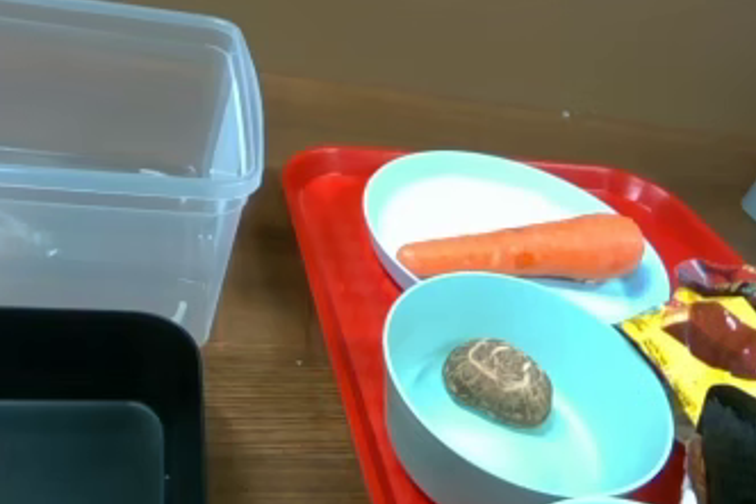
1. Would a gripper nudging the yellow wrapper straight to the image's closest side edge push it left or right?
right
2. The yellow wrapper never gets reached by a sideways scan starting at the image centre if the scan goes which way, right or left?
left
